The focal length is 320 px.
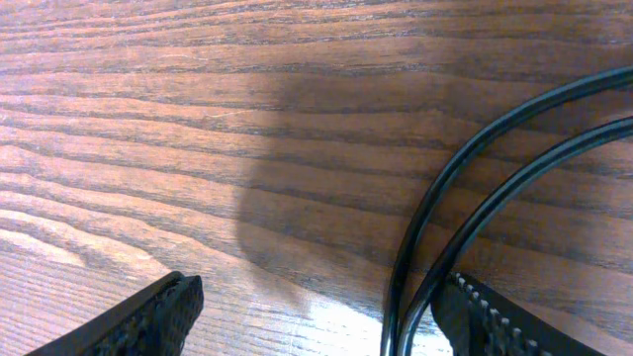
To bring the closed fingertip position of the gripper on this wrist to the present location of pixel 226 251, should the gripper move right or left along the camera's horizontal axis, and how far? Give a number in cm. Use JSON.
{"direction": "left", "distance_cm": 3.4}

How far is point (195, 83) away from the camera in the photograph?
0.401ft

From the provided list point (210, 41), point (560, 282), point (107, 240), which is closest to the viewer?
point (560, 282)

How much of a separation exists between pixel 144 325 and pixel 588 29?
132mm

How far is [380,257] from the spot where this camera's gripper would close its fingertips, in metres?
0.024

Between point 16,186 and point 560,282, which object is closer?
point 560,282

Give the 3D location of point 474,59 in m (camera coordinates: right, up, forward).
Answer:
(0.045, 0.034, 0.092)

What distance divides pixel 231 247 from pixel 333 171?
0.163 ft

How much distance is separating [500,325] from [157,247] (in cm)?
12.5

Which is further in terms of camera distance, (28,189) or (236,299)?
(28,189)

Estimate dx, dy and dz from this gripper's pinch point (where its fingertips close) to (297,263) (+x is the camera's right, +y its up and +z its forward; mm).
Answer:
(-7, 4, 19)

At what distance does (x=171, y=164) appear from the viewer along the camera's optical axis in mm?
128

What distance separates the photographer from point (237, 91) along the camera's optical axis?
117mm

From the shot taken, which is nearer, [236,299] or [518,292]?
[518,292]

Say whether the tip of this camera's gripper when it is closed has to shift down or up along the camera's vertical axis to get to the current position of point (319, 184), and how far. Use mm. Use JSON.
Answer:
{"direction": "up", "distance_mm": 32}

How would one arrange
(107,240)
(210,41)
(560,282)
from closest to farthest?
1. (560,282)
2. (210,41)
3. (107,240)

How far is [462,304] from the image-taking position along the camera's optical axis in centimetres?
8.6

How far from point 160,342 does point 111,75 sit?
0.369ft

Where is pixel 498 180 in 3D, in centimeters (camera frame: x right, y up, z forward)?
(5.2, 0.0, 9.1)

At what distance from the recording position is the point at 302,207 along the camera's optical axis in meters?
0.112

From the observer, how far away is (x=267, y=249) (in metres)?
0.117

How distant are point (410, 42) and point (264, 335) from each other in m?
0.114

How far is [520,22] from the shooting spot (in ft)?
0.286

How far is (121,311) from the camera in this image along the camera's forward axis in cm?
6.9

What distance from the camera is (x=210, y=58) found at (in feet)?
0.391

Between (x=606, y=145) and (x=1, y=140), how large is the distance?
25.0 cm

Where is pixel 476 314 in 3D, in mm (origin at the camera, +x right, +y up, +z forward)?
(39, -34, 79)
